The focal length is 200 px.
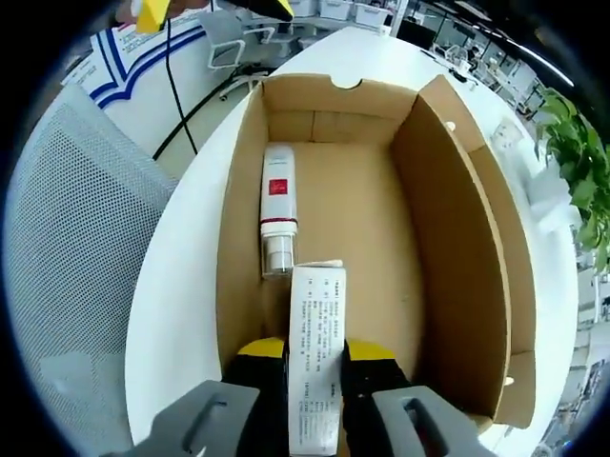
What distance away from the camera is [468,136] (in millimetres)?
186

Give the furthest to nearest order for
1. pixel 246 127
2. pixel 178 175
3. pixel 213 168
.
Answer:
pixel 178 175 > pixel 213 168 > pixel 246 127

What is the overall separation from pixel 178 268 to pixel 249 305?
96 mm

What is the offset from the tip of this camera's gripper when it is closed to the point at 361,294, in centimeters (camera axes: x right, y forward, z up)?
(2.7, 3.2, 1.5)

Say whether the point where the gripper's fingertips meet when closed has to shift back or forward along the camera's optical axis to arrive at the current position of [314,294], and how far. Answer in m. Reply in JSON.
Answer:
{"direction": "back", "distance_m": 0.030}

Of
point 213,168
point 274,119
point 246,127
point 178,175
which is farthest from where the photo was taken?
point 178,175

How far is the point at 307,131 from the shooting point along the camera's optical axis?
189 millimetres

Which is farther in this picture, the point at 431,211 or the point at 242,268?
the point at 431,211

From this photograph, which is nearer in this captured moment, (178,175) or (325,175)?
(325,175)

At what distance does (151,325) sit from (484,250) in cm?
28.4

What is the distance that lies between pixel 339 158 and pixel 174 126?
1758 mm

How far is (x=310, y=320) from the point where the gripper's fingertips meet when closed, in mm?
42

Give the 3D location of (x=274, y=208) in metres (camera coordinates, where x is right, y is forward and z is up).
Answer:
(-0.031, 0.148, 0.028)

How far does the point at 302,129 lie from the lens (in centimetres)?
18.6

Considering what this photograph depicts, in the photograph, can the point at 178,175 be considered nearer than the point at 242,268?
No

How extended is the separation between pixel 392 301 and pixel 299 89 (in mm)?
204

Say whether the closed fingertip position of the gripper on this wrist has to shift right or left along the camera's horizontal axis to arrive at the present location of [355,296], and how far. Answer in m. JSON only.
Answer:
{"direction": "right", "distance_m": 0.022}

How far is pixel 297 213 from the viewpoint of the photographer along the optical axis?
176 mm

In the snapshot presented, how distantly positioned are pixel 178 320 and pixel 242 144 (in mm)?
155

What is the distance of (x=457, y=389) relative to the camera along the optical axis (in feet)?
0.319

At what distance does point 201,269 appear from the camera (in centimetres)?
15.7

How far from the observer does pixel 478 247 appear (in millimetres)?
106

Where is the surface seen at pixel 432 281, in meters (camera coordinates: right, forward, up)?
(0.104, 0.157, -0.032)

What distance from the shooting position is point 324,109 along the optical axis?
16.3cm

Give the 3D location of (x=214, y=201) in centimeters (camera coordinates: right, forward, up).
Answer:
(-10.0, 17.9, 4.4)

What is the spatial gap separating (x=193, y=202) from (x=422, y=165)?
9.09 inches

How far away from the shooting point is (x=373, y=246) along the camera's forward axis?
0.174 metres
